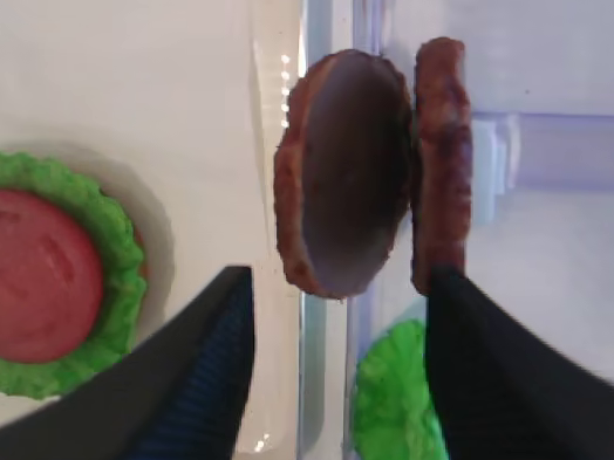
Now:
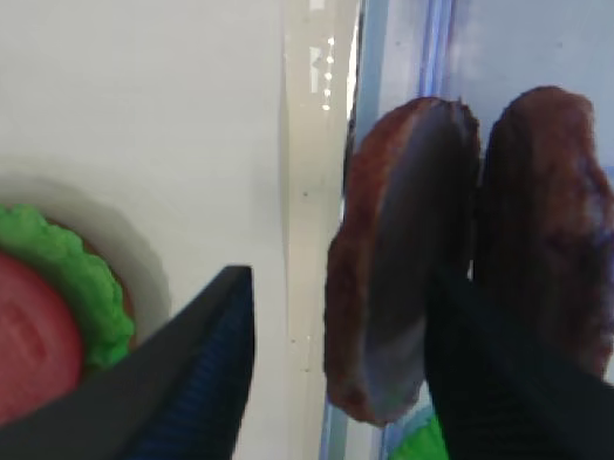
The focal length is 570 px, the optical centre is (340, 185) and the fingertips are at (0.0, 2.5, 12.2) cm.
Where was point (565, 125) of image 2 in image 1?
[439, 58]
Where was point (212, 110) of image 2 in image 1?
[197, 79]
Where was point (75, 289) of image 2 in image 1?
[95, 226]
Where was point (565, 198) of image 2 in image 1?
[432, 105]
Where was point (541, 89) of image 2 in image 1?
[435, 40]
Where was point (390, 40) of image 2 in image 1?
[337, 17]
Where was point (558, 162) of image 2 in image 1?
[431, 83]
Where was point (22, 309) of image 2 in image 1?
[55, 241]
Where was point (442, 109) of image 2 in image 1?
[362, 58]
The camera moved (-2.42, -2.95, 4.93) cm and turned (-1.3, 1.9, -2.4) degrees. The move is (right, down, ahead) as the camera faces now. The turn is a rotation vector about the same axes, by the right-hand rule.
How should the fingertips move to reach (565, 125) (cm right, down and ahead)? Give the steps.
Same point in image 1: (439, 58)
Lens distortion: small
Corrected for the turn = (439, 58) rotated by (1.3, -1.9, 2.4) degrees = (426, 49)
Shift in x = 426 − 565 = -139 px
Pixels from centre = 426 − 340 = 86 px
Depth = (focal length × move right − pixels from centre × move ahead) / shift = (570 × (-2.42) − 86 × 4.93) / (-139) = (-1379.4 − 423.98) / (-139) = -1803.38 / (-139) = 13.0 cm
Right of the camera = (x − centre x) × depth / focal length = (565 − 340) × 13.0 / 570 = 5.1 cm
Down from the camera = (y − centre y) × depth / focal length = (125 − 185) × 13.0 / 570 = -1.4 cm
From the fingertips = (right, down, depth) − fingertips = (5.1, -1.4, 13.0) − (0.0, 2.5, 12.2) = (5.1, -3.9, 0.8) cm
Between the fingers? no
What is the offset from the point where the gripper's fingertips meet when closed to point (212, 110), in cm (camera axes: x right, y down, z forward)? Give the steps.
Same point in image 1: (197, 79)
Lens distortion: small
Corrected for the turn = (197, 79) rotated by (1.3, -1.9, 2.4) degrees = (181, 58)
Shift in y = 58 − 110 = -52 px
Pixels from centre = 58 − 185 = -127 px
Depth = (focal length × move down − pixels from centre × move ahead) / shift = (570 × (-2.95) − (-127) × 4.93) / (-52) = (-1681.5 − (-626.11)) / (-52) = -1055.39 / (-52) = 20.3 cm
Right of the camera = (x − centre x) × depth / focal length = (212 − 340) × 20.3 / 570 = -4.6 cm
Down from the camera = (y − centre y) × depth / focal length = (110 − 185) × 20.3 / 570 = -2.7 cm
From the fingertips = (right, down, depth) − fingertips = (-4.6, -2.7, 20.3) − (0.0, 2.5, 12.2) = (-4.6, -5.2, 8.1) cm
Between the fingers? no
